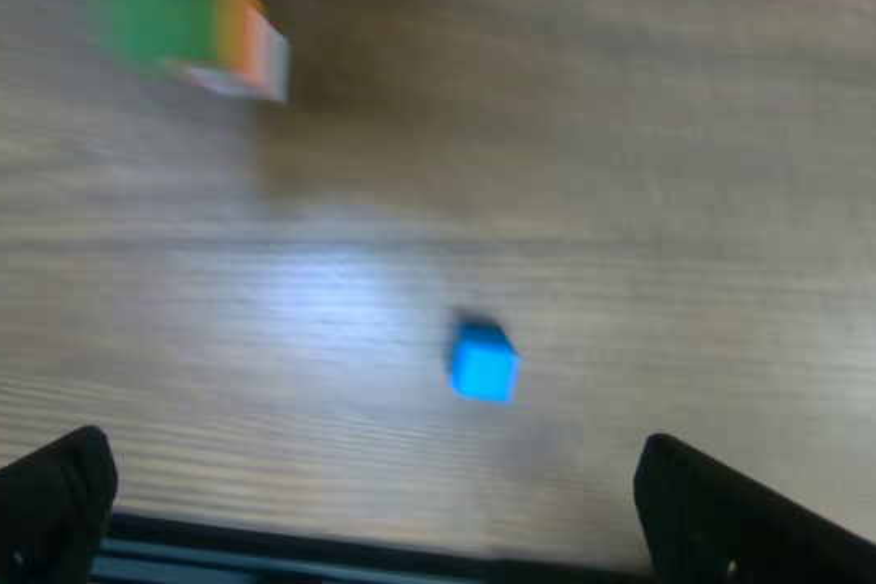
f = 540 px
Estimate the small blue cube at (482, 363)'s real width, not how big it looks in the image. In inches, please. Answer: 1.2 inches
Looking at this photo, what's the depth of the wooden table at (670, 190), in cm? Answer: 25.8 centimeters
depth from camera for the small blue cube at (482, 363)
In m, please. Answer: 0.261 meters
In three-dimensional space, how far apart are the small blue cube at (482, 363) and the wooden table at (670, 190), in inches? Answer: 4.9 inches
